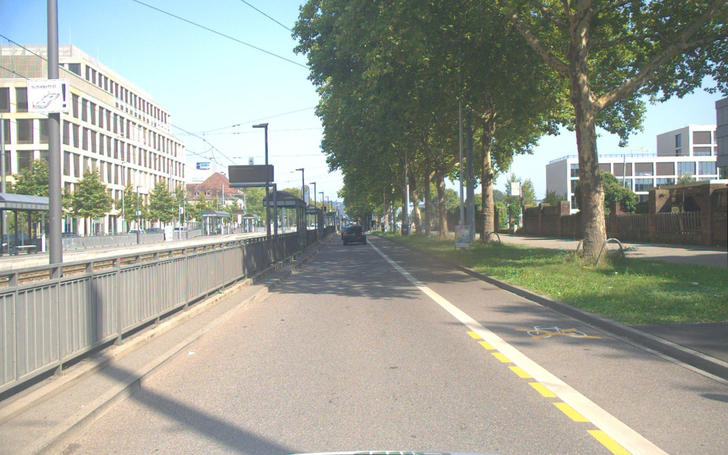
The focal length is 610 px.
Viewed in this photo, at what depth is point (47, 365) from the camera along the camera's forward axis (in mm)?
5152

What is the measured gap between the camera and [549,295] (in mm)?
12098

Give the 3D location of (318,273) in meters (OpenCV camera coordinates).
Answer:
(-1.73, 1.60, 20.65)

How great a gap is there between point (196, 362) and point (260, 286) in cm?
825

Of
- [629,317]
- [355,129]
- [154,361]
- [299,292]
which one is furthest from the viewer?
[355,129]

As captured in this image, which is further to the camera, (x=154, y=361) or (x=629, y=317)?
(x=629, y=317)

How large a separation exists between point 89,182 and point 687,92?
62978 mm

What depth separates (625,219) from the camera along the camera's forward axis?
114 feet

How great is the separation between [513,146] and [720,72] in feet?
93.1

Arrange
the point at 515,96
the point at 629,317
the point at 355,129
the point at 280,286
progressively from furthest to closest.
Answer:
the point at 355,129 → the point at 515,96 → the point at 280,286 → the point at 629,317

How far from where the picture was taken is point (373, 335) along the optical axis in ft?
28.8

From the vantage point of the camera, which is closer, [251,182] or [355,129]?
[251,182]

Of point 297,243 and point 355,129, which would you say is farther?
point 355,129

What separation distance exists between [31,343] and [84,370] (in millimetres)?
1008

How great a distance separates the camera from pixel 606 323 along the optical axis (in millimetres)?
9233

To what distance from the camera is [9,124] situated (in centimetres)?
7628

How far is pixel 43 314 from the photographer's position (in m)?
5.13

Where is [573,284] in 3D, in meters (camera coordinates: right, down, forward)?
(4.31, 1.23, 12.98)

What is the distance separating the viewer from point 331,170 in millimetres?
44289

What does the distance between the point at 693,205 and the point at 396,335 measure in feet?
86.3

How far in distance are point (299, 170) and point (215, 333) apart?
3005cm

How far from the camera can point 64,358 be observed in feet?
17.9

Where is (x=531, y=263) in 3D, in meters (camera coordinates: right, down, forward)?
(5.11, 1.21, 19.34)
